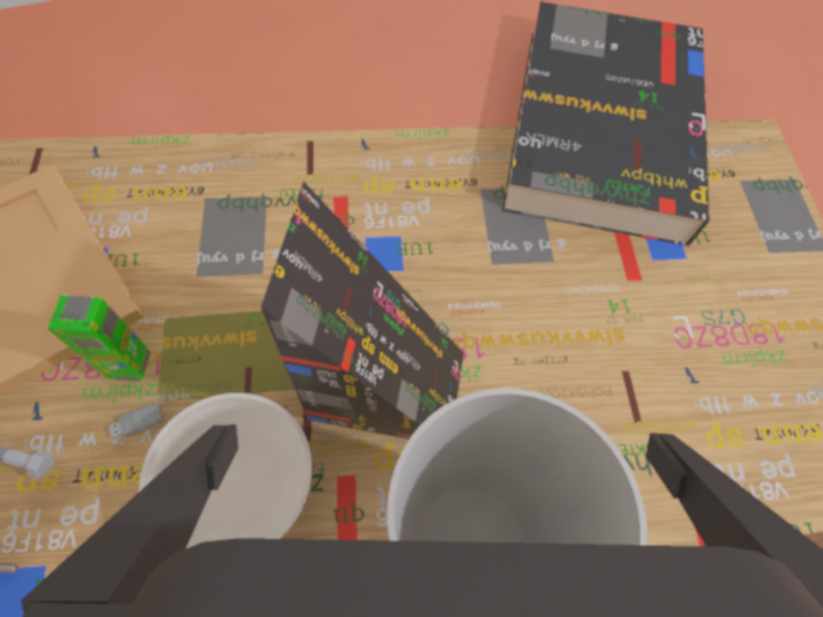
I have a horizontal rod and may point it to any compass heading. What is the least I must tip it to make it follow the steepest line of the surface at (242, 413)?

57 degrees.

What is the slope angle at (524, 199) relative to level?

90 degrees.

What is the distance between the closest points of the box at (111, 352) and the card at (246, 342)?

0.6 centimetres.

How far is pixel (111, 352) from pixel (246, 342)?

7.7 centimetres.

